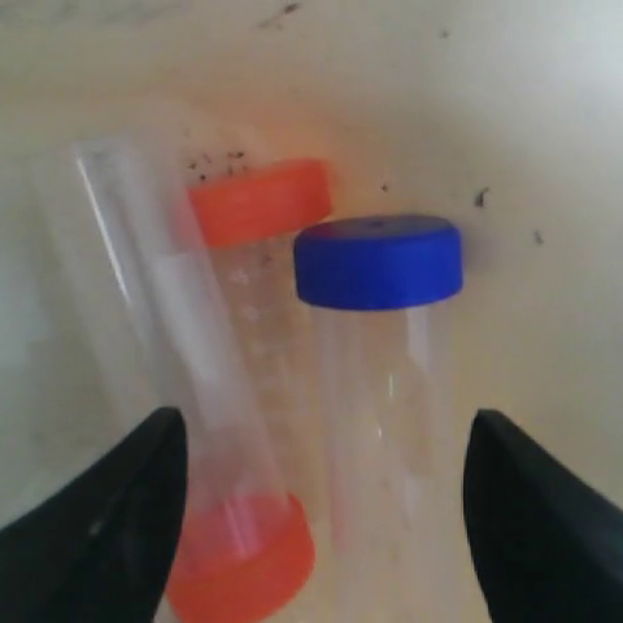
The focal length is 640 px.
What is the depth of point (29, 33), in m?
0.12
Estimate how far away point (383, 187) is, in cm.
13.9
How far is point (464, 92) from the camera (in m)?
0.11
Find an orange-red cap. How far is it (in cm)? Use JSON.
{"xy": [275, 200], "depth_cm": 13.5}
